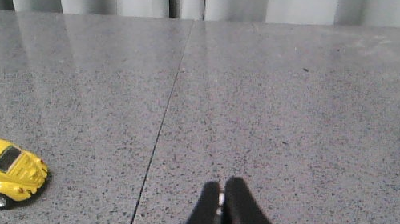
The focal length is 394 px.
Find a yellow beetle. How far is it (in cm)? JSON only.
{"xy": [3, 171], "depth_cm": 29.2}
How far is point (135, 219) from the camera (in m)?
0.291
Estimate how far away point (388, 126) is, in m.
0.411
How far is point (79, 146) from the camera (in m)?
0.365
